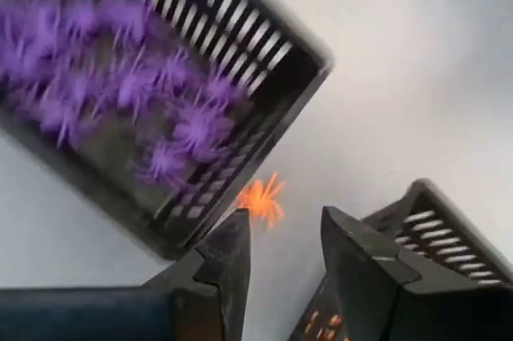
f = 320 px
<question>Estimate the straight-line distance from the gripper tips to the single orange spider trinket at [261, 199]. Tell me briefly.</question>
<answer>Approximately 2.8 inches.</answer>
<question>What's the distance between the gripper's fingertips and the purple tray at [128, 115]? Answer in a sentence.</question>
<answer>The purple tray at [128, 115] is 4.1 inches away.</answer>
